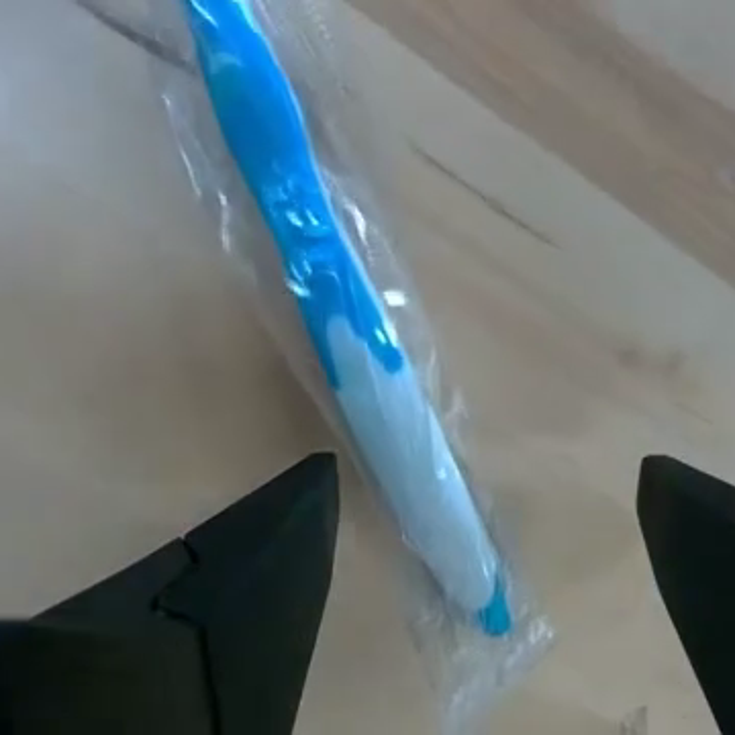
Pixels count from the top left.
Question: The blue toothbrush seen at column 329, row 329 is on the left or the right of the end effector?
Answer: left

